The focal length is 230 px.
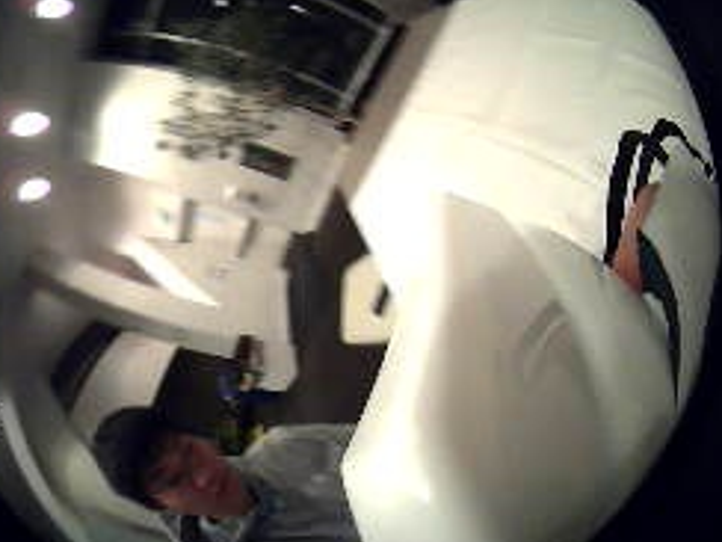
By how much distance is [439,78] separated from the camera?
507 mm

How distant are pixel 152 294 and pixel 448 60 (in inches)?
169.75

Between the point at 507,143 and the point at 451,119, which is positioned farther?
the point at 451,119

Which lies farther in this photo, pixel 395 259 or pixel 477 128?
pixel 395 259

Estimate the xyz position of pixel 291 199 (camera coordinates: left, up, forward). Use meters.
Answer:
(1.021, 1.052, 3.184)

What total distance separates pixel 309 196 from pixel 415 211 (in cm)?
301.7

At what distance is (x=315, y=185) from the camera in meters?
3.142

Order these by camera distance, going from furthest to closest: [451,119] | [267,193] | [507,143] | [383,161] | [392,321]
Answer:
[267,193]
[392,321]
[383,161]
[451,119]
[507,143]

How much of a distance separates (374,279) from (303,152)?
2402mm

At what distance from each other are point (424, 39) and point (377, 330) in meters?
1.248

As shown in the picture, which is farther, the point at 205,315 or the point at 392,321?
the point at 205,315

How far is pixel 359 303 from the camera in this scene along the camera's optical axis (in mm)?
1276

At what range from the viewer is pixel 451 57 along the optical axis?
0.463 m

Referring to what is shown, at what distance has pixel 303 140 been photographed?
2641 mm

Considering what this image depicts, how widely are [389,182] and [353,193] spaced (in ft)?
0.772

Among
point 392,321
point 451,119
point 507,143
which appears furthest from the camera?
point 392,321

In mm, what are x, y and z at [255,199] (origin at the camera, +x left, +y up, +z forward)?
(1518, 1022, 2998)

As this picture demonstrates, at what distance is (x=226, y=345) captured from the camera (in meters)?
3.127

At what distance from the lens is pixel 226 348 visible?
10.408 ft

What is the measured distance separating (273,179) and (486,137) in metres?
3.074

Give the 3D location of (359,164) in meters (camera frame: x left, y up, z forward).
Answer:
(-0.002, 0.434, 0.875)

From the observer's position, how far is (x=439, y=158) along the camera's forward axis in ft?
1.584

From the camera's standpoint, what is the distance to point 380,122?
2.571ft
